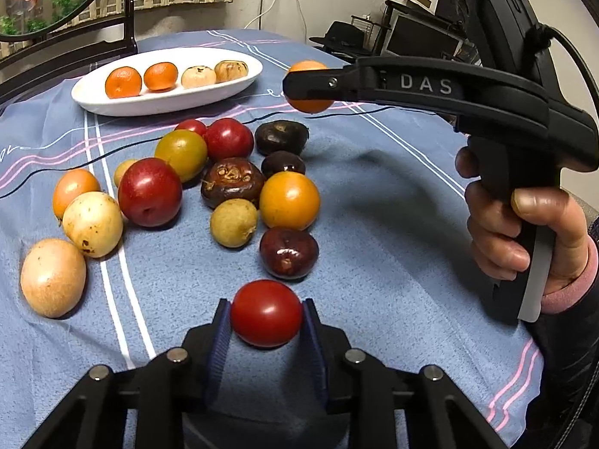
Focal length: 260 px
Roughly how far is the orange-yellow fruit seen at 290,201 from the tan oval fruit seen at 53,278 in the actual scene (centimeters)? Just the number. 13.6
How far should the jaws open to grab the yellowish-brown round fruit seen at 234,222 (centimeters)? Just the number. 2.7
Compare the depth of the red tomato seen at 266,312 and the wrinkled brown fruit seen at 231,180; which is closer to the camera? red tomato
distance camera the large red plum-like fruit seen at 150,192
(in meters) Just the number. 0.137
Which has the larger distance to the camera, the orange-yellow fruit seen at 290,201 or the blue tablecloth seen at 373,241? blue tablecloth
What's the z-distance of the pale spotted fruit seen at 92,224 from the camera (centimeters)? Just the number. 12.1
